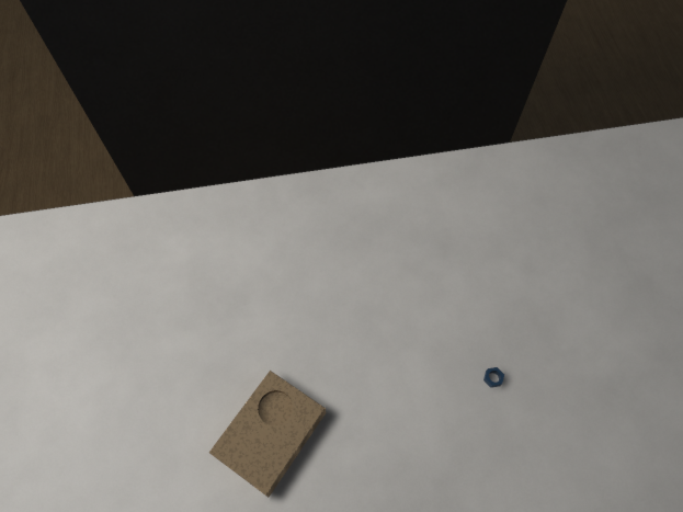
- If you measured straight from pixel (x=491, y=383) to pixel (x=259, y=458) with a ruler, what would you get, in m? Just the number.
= 0.173
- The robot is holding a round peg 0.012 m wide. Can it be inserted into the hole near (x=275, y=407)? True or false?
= True
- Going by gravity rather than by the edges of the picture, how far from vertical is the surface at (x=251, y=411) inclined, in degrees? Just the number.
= 89
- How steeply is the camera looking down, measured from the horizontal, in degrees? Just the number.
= 63
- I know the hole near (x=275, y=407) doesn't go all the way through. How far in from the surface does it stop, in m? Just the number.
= 0.005
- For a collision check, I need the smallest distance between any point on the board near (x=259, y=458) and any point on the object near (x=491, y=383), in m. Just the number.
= 0.119
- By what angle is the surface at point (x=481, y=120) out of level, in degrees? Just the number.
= 90
